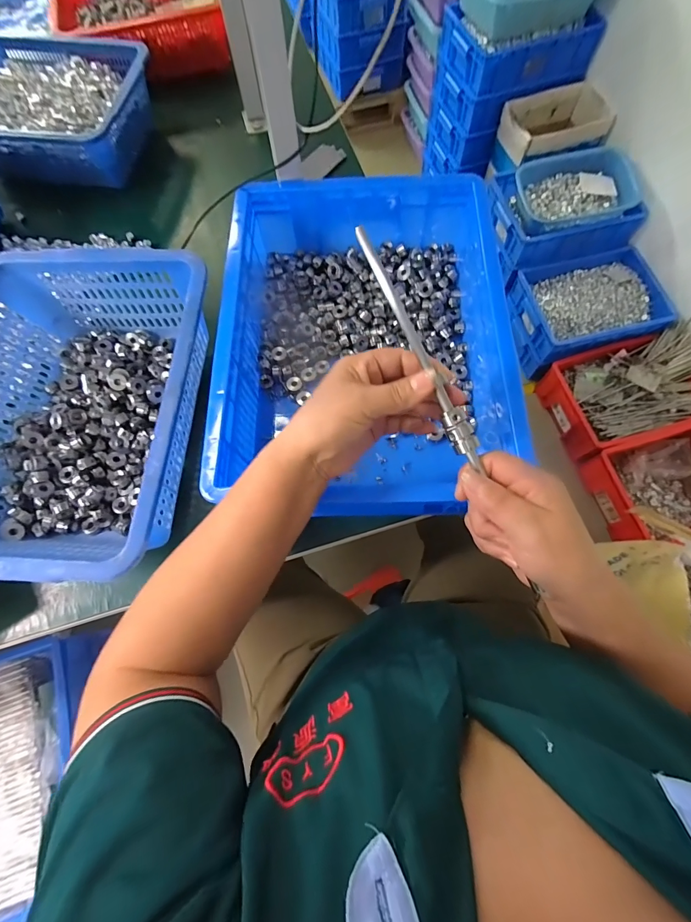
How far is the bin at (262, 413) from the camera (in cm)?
44.5
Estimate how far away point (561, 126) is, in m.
1.21
